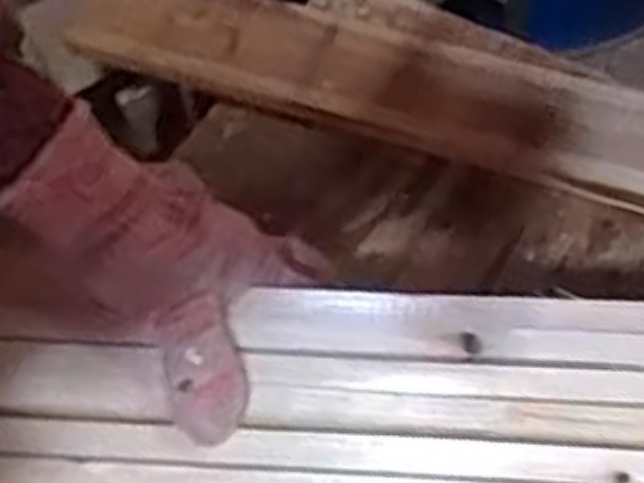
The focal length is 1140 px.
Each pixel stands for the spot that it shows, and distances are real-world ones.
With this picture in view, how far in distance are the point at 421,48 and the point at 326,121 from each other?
8.0 centimetres

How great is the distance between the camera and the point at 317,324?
481 mm

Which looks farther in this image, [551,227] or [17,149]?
[551,227]

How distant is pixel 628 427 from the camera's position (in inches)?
17.41

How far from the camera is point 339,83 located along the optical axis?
2.396 ft

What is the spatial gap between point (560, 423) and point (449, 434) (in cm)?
4.5

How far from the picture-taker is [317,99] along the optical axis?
2.385 feet

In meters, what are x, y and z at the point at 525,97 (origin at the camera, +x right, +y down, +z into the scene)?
(0.129, -0.091, 0.707)

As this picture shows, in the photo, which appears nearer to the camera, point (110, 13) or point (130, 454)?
point (130, 454)

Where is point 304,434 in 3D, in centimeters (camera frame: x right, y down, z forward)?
(-0.6, 7.5, 45.2)

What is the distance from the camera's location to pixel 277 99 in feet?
2.396

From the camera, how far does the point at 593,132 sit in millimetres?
688

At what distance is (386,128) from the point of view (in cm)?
71.2

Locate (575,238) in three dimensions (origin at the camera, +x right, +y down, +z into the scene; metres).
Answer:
(0.152, -0.002, 0.670)

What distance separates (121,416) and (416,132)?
313mm

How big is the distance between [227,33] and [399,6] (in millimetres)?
116

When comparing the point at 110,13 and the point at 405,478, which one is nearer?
the point at 405,478

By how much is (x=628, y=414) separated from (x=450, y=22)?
1.246 ft

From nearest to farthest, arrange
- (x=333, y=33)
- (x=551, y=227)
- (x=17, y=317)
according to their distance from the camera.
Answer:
(x=17, y=317) → (x=551, y=227) → (x=333, y=33)

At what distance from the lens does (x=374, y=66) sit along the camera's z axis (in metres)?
0.737

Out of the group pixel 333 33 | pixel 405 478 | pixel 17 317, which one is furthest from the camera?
pixel 333 33

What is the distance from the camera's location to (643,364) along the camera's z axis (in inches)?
18.02

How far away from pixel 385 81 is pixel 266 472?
347 mm
